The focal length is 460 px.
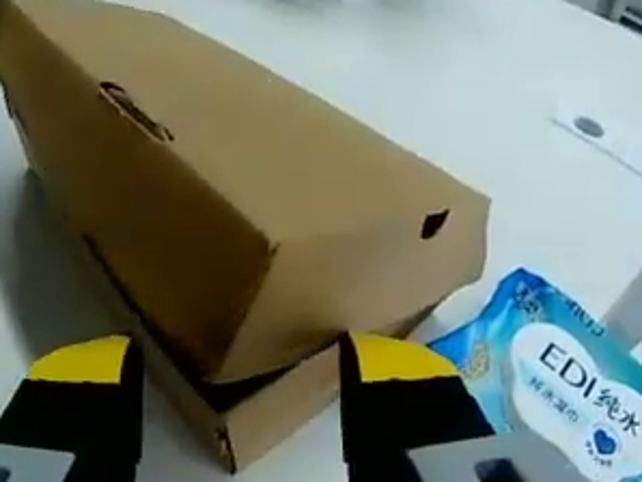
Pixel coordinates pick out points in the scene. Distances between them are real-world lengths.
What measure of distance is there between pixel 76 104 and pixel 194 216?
0.07 metres

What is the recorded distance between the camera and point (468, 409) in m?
0.09

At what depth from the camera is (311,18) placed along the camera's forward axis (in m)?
0.58

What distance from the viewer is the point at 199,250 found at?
0.296ft

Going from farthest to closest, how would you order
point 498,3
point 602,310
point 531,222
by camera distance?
point 498,3 > point 531,222 > point 602,310

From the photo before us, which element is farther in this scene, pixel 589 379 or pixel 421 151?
pixel 421 151

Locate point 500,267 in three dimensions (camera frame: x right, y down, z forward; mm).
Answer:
(125, 23, 299)

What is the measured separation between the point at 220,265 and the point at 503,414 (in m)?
0.16

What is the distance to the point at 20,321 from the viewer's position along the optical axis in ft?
0.75

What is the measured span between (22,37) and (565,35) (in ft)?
2.60

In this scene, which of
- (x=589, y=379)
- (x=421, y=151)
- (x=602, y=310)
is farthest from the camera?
(x=421, y=151)

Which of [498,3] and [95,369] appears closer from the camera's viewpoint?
[95,369]

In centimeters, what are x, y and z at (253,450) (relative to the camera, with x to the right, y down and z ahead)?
(-2.5, 9.4, 18.4)

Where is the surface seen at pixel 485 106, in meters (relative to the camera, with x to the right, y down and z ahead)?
(0.179, -0.133, 0.446)

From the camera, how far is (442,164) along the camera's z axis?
1.216ft

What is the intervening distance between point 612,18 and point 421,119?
293.9cm

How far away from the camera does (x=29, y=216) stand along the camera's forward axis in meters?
0.28

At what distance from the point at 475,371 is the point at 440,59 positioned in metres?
0.43

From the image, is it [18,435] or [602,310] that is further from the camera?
[602,310]

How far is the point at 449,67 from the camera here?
0.50 meters

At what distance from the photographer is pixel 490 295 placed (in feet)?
0.93

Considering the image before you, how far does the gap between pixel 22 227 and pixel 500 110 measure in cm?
45.8

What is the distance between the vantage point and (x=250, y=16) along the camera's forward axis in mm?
572
